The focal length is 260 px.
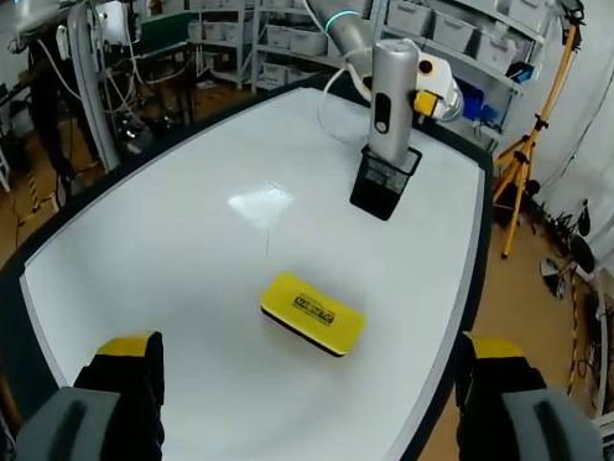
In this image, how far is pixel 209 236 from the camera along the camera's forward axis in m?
0.344

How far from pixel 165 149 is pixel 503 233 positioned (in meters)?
2.072

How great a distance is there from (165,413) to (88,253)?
10.24 inches

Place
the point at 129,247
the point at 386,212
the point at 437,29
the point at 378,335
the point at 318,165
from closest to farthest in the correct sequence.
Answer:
the point at 378,335 → the point at 129,247 → the point at 386,212 → the point at 318,165 → the point at 437,29

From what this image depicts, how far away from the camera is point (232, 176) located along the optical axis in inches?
16.75

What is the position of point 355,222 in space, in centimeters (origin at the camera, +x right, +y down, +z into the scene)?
(7.4, -1.2, 38.9)

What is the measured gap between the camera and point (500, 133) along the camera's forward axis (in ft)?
4.717

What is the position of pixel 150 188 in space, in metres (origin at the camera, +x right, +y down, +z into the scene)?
(-0.270, -0.070, 0.388)

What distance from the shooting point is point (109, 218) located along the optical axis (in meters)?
0.338

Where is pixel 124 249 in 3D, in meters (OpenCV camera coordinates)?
(-0.262, 0.029, 0.308)

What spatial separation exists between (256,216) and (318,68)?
2232mm

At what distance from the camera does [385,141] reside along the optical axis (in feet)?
0.989

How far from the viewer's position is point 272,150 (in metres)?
0.485

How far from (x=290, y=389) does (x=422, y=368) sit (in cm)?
15.4

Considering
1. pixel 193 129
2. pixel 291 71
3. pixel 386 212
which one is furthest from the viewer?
pixel 291 71

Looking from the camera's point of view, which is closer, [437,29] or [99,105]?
[99,105]

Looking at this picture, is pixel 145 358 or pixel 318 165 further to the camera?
pixel 318 165

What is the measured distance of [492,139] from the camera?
1600 millimetres

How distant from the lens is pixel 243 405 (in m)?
0.215

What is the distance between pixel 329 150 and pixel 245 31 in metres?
2.493

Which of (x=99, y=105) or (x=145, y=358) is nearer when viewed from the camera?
(x=145, y=358)

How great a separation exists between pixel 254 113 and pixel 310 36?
1.735 metres

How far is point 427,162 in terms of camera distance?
529 millimetres
